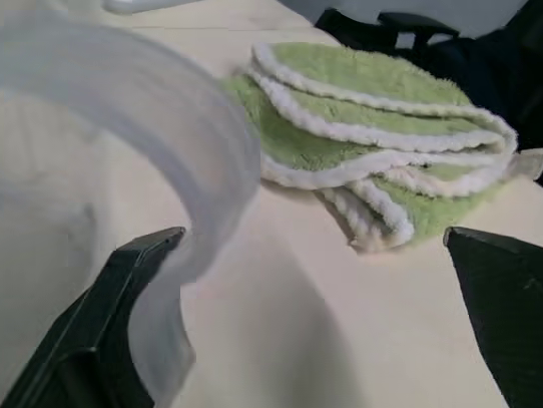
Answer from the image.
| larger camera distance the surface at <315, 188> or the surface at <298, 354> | the surface at <315, 188> |
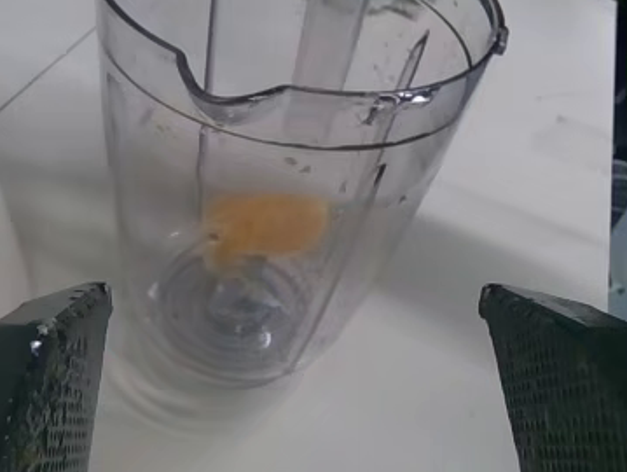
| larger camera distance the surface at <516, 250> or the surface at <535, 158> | the surface at <535, 158> |
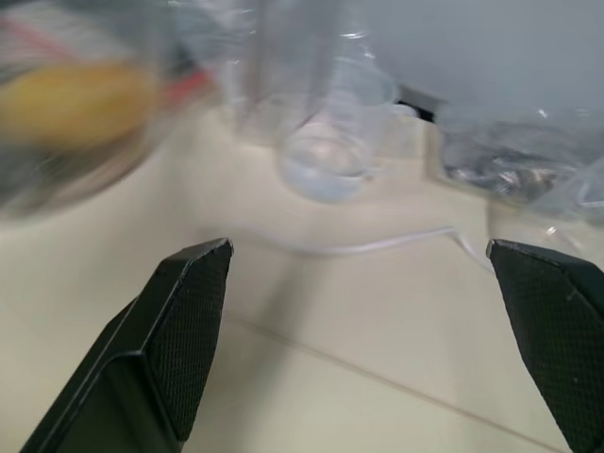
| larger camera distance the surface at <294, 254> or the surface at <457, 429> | the surface at <294, 254> |
